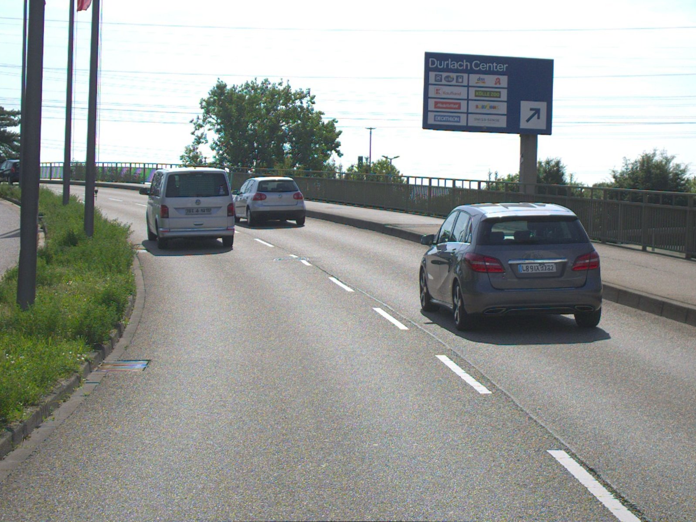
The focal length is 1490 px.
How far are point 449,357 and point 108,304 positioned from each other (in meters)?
4.76

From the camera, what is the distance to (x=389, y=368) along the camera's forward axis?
14758mm

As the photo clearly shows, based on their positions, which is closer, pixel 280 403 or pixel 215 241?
pixel 280 403

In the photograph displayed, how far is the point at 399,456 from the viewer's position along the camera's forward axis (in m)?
9.71

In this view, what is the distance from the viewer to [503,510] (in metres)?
7.92

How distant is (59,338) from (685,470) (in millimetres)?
7262

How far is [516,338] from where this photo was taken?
57.3 feet

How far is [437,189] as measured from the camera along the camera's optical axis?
47.9m

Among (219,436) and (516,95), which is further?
(516,95)

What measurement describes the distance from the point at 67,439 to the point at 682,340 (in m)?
8.95

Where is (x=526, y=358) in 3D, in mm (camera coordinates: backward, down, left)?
(-15594, 1012, -1866)

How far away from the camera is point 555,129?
39.5 m

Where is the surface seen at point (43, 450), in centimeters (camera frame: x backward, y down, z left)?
(-986, 125, 201)

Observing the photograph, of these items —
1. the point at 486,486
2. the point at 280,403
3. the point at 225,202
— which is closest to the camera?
the point at 486,486

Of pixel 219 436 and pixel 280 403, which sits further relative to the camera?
pixel 280 403

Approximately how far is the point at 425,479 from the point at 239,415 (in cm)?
302

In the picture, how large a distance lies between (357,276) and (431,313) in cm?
696

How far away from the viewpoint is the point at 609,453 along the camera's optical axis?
975cm

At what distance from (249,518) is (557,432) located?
11.8 feet

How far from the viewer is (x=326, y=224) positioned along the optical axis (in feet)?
148

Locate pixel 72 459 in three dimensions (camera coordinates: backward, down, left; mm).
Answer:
(-9512, 1259, 1757)

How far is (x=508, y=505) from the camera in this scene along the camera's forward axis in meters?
8.02

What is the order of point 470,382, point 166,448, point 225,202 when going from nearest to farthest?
point 166,448 → point 470,382 → point 225,202
